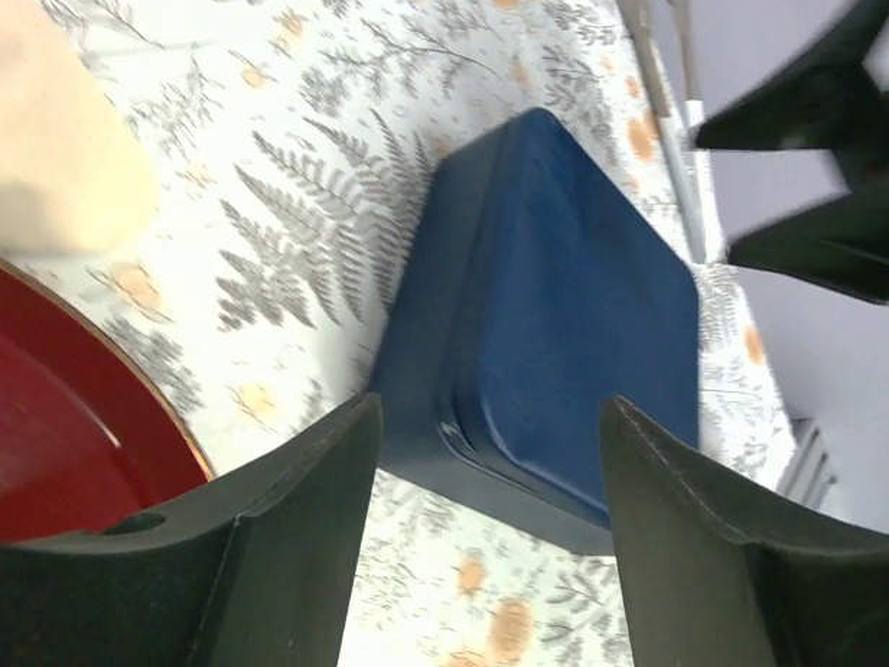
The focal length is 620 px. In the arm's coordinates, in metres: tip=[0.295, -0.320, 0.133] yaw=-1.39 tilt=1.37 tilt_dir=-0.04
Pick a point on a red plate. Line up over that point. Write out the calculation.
Red plate: pixel (39, 446)
Going straight down, the gripper lands at: (238, 465)
Gap right in the image ≈ -0.062 m
Gap up in the image ≈ -0.004 m
Image right, in the arm's axes = (cos(yaw), sin(yaw)) = (cos(-1.39), sin(-1.39)) = (0.180, -0.984)
Image up, in the arm's axes = (-sin(yaw), cos(yaw)) = (0.984, 0.180)
Move = gap right × image right + gap up × image up = -0.062 × (0.180, -0.984) + (-0.004) × (0.984, 0.180) = (-0.015, 0.060) m
Goal = tip + move = (0.295, -0.320) + (-0.015, 0.060) = (0.280, -0.260) m
Length of the move = √((-0.015)² + 0.060²) = 0.062 m
Already lined up (within 0.02 m)? 0.062 ≥ 0.02, so no
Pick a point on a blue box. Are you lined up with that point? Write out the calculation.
Blue box: pixel (544, 314)
Going straight down, the gripper lands at: (238, 465)
Gap right in the image ≈ 0.097 m
Gap up in the image ≈ 0.074 m
Image right, in the arm's axes = (cos(yaw), sin(yaw)) = (cos(-1.39), sin(-1.39)) = (0.180, -0.984)
Image up, in the arm's axes = (-sin(yaw), cos(yaw)) = (0.984, 0.180)
Move = gap right × image right + gap up × image up = 0.097 × (0.180, -0.984) + 0.074 × (0.984, 0.180) = (0.090, -0.082) m
Goal = tip + move = (0.295, -0.320) + (0.090, -0.082) = (0.385, -0.402) m
Length of the move = √(0.090² + (-0.082)²) = 0.122 m
Lined up (within 0.02 m)? 0.122 ≥ 0.02, so no
